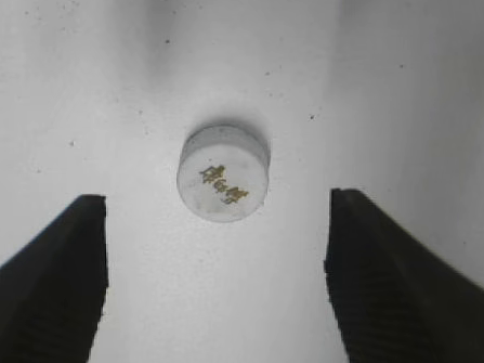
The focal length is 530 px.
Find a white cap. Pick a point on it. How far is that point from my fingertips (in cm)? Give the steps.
Where the fingertips would meet: at (218, 231), depth ≈ 12.1 cm
White cap: at (224, 161), depth ≈ 16.6 cm
Forward = object depth − fingertip depth = 16.6 − 12.1 = 4.5 cm
Right of the fingertips ≈ 0.2 cm
Down from the fingertips ≈ -1.2 cm
Total distance = √(forward² + right² + down²) = √(4.5² + 0.2² + (-1.2)²) = 4.7 cm
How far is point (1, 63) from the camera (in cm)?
16.6
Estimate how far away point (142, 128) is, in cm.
17.4
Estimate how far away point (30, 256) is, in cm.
9.0
